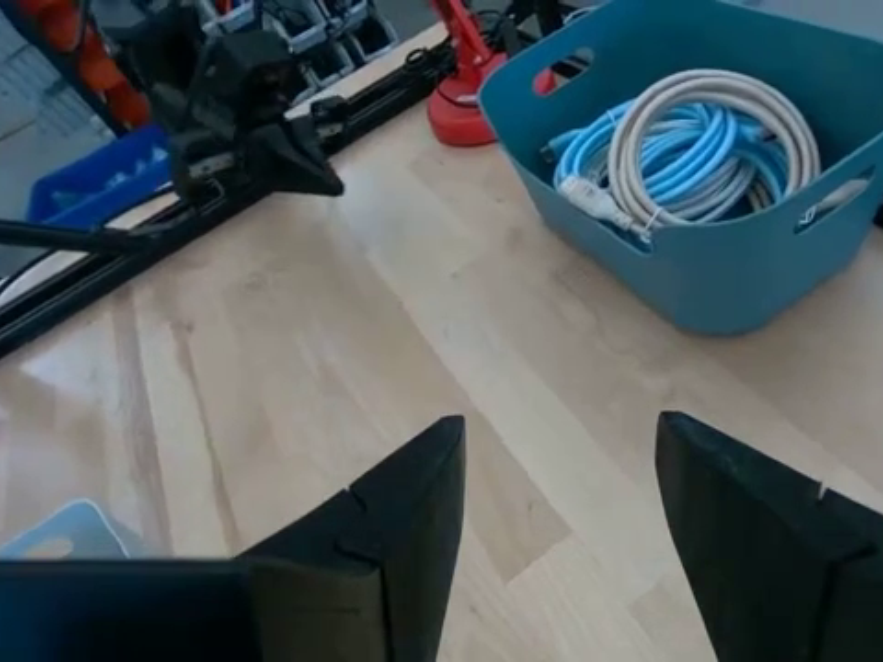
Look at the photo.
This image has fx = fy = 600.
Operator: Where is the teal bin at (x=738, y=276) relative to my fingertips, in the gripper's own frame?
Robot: Right 4.8 inches, then down 1.2 inches, then forward 8.9 inches
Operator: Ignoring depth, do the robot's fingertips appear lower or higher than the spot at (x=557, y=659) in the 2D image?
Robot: Higher
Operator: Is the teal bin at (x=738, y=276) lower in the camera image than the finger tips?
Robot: No
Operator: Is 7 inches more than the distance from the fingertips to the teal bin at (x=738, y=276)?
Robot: No
